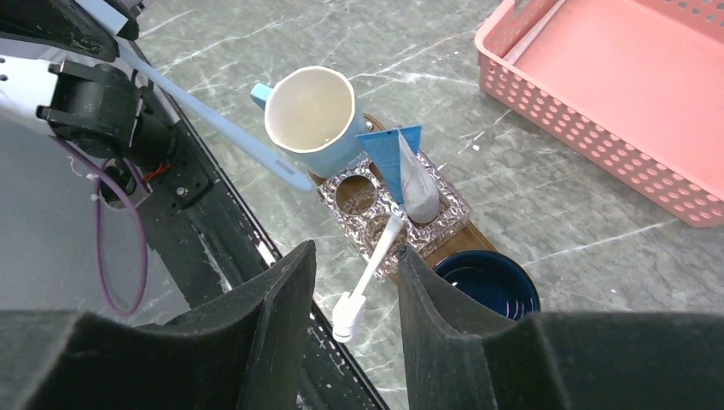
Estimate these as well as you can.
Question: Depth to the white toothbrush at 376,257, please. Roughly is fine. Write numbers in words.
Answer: two hundred ninety-eight millimetres

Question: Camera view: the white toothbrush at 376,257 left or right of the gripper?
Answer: right

